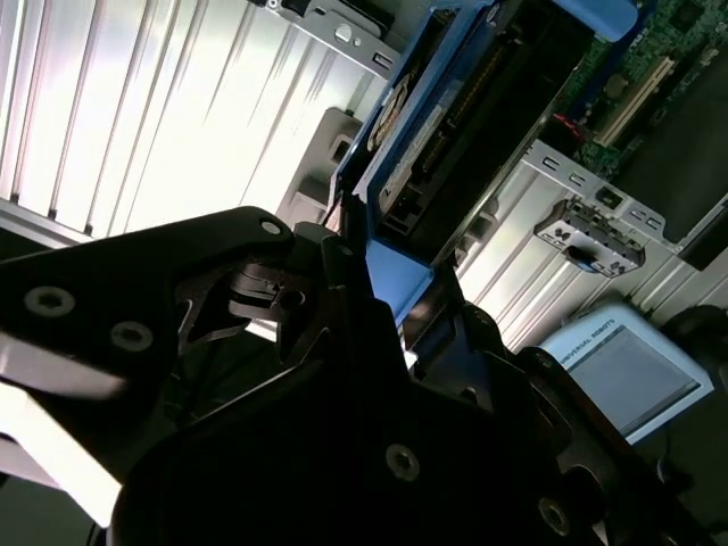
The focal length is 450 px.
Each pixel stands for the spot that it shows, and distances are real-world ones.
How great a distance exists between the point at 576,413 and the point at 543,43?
0.301ft

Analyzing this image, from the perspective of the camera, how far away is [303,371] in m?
0.081

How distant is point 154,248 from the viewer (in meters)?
0.084

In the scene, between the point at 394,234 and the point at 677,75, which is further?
the point at 677,75

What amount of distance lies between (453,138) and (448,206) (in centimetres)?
1.9

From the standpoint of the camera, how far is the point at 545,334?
0.569 m

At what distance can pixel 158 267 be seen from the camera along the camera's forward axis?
80 millimetres

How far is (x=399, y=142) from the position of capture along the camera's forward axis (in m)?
0.146

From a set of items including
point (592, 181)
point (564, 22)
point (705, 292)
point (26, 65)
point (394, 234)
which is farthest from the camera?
point (705, 292)

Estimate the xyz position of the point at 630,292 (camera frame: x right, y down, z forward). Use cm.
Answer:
(32.5, 2.7, 54.0)

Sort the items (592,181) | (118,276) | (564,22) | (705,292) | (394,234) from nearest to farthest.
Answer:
(118,276), (564,22), (394,234), (592,181), (705,292)

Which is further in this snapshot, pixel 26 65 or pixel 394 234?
pixel 26 65

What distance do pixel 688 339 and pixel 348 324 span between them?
62.4 centimetres

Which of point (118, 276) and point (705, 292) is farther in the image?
point (705, 292)

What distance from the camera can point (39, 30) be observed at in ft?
1.322

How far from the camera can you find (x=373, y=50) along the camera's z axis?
25.8cm

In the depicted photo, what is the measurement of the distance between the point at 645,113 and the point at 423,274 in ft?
1.342

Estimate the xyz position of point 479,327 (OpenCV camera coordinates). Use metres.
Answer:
(0.031, 0.015, 0.120)

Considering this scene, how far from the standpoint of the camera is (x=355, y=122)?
439 mm

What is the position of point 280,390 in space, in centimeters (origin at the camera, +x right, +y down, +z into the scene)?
(-1.4, 2.0, 7.4)

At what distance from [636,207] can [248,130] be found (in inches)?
13.64

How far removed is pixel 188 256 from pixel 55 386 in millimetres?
32

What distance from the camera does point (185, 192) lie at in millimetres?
480
